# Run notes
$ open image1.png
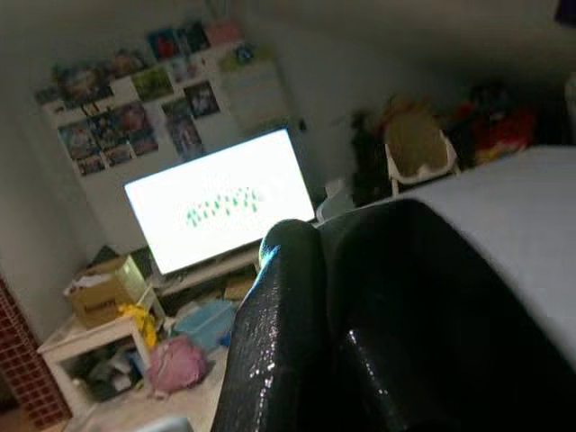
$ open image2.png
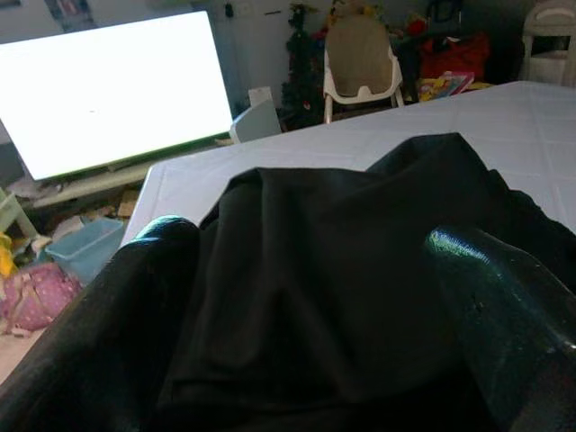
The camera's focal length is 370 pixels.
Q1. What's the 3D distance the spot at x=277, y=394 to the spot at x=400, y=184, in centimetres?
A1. 12 cm

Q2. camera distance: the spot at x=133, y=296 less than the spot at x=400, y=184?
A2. yes

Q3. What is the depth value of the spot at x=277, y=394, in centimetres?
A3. 13 cm

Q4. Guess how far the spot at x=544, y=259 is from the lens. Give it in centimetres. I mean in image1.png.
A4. 46 cm

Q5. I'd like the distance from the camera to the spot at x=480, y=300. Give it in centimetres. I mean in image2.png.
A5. 8 cm

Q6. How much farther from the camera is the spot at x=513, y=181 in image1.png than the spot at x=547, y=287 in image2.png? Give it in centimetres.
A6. 77 cm

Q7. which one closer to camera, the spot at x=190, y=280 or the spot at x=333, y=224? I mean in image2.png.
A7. the spot at x=190, y=280

